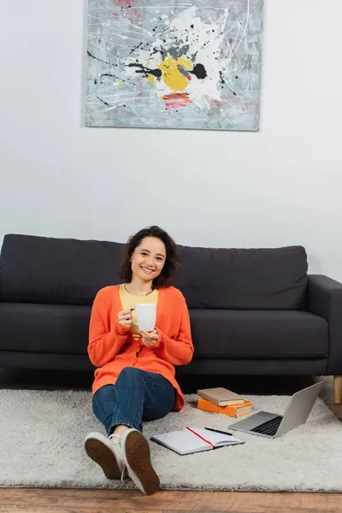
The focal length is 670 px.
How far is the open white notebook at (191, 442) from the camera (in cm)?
255.5
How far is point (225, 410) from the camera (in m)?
3.006
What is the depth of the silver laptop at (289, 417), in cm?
276.8
